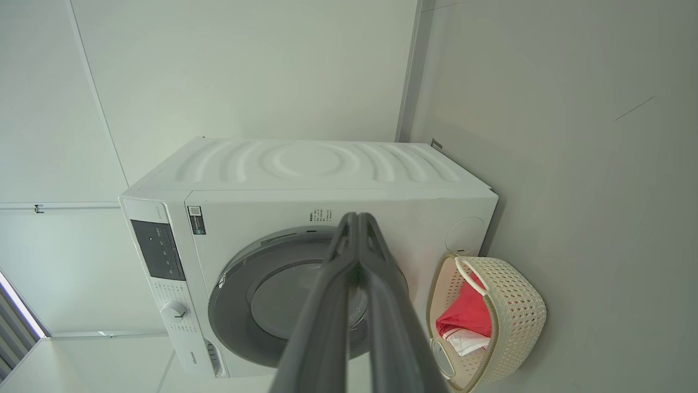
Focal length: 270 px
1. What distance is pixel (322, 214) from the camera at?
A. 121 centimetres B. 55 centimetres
B.
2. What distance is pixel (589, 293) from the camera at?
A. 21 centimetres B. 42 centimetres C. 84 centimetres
B.
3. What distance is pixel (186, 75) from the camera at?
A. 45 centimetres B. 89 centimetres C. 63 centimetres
B.
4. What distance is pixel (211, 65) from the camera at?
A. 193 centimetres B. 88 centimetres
B.
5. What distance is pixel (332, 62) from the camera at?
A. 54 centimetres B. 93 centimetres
B.
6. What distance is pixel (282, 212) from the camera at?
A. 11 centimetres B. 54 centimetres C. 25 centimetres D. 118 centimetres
B.
